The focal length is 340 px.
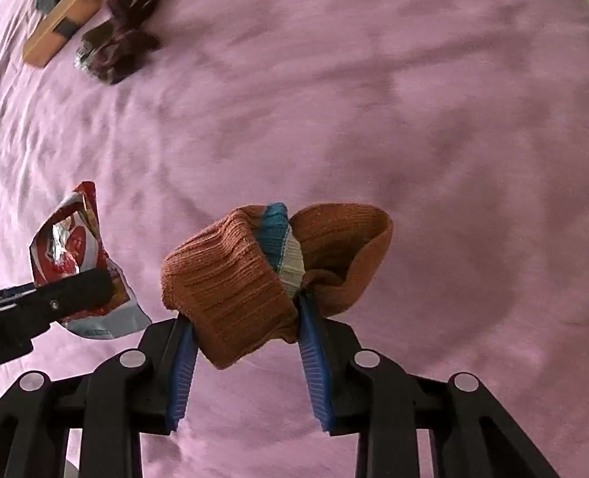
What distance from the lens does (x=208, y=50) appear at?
225 mm

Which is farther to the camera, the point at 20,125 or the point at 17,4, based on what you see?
the point at 17,4

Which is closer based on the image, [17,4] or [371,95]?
[371,95]

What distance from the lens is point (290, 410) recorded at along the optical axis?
206 mm

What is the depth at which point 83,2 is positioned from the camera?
24.8 centimetres

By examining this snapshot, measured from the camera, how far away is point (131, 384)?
2.68 inches

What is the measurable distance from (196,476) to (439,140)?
310 mm

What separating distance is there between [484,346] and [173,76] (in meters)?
0.292

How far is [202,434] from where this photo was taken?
0.746 feet

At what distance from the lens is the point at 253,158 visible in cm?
21.4

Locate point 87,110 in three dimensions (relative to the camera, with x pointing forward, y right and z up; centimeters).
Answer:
(26.6, -19.8, 12.3)

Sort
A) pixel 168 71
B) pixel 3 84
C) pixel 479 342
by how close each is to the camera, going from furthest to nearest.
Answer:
1. pixel 3 84
2. pixel 168 71
3. pixel 479 342

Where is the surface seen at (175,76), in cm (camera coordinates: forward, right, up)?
(23.4, -9.2, 12.8)

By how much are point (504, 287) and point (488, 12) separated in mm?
180

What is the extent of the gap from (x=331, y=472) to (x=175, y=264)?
0.621 ft

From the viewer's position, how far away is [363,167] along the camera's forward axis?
19.5cm

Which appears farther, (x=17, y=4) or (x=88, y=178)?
(x=17, y=4)

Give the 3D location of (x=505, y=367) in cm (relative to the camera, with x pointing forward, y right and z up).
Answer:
(16.7, 13.0, -7.9)

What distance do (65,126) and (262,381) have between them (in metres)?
0.305

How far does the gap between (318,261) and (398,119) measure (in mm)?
117

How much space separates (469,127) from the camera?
0.580 feet

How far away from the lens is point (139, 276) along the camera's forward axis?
24.4 cm

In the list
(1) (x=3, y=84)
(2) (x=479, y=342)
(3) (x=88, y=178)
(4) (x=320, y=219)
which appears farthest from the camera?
(1) (x=3, y=84)
